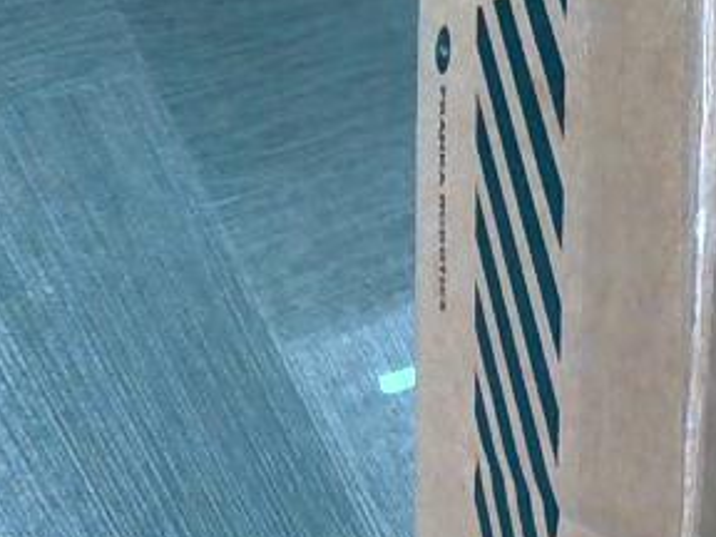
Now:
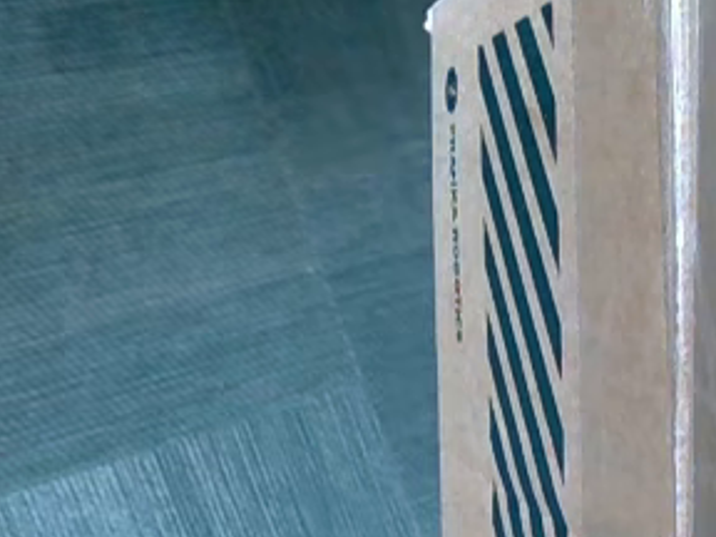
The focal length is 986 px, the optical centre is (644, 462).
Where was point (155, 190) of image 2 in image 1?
out of view
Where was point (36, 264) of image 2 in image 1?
out of view
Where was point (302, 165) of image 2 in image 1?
out of view
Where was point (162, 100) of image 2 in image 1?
out of view
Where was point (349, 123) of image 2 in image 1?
out of view
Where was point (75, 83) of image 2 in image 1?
out of view
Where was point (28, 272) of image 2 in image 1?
out of view
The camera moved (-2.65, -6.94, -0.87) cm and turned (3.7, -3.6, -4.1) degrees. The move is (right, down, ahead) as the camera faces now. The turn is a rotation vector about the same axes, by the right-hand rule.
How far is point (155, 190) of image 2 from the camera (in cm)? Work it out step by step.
In image 1: out of view, so can't triangulate
Estimated depth: about 24.9 cm
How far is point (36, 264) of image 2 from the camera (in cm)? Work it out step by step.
In image 1: out of view, so can't triangulate
Estimated depth: about 23.7 cm
